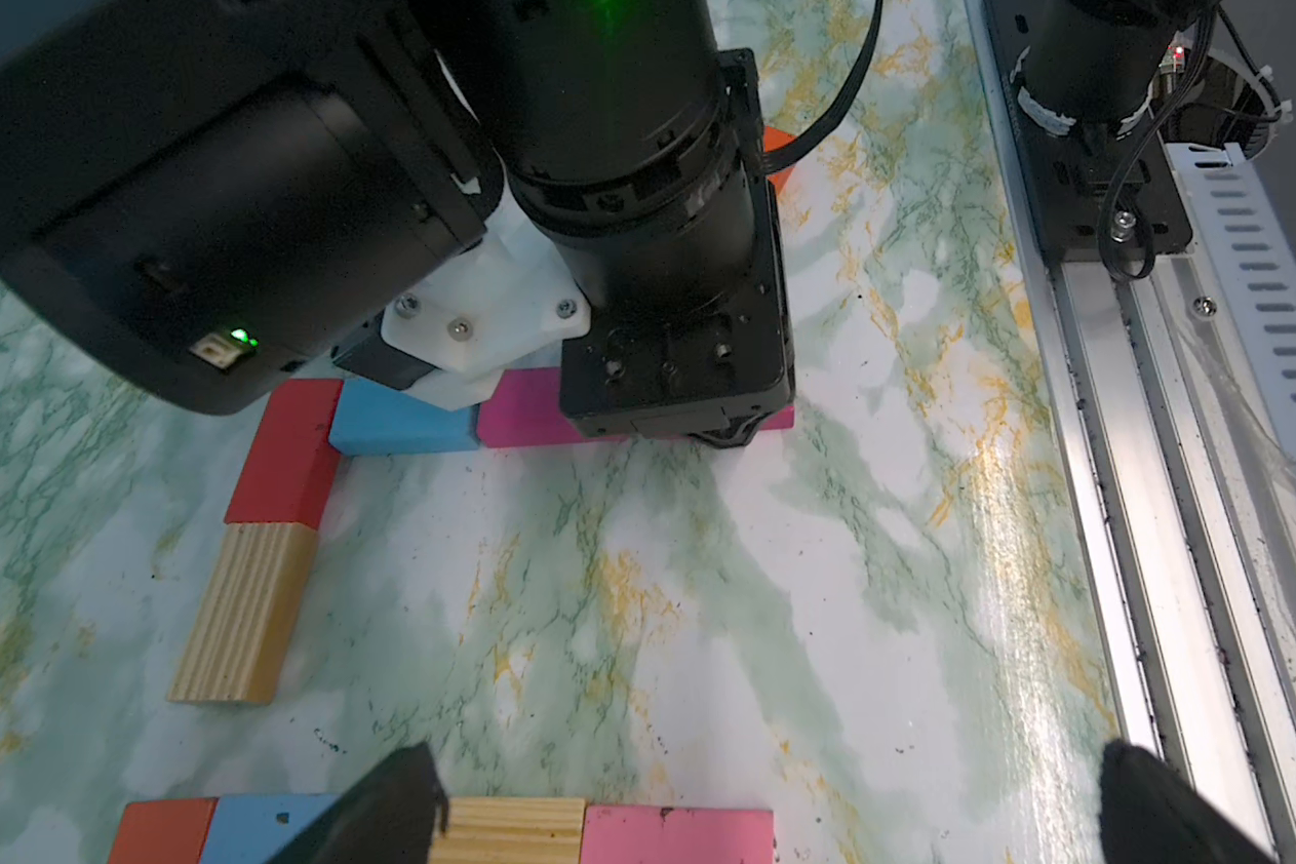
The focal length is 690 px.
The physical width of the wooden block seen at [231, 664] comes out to 0.033 m.
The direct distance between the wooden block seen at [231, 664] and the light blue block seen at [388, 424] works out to 0.095 m.
